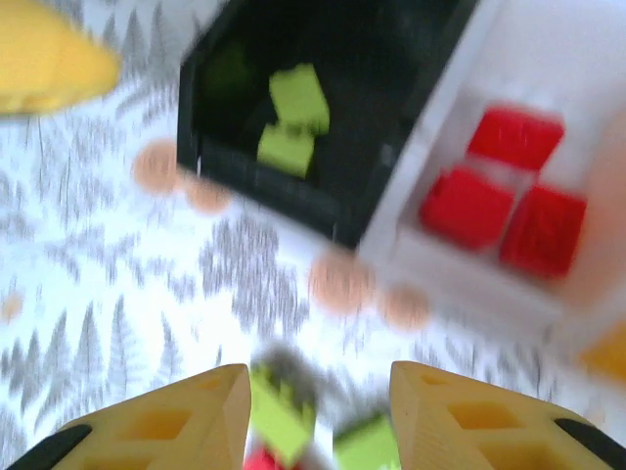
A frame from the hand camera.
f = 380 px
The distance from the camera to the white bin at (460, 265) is 194 millimetres.
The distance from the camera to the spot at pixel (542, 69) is 247 millimetres.
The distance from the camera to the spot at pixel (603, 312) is 173 millimetres.
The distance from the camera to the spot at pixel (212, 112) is 222 millimetres.
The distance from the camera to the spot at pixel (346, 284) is 238 millimetres.
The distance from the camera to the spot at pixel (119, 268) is 247 millimetres.
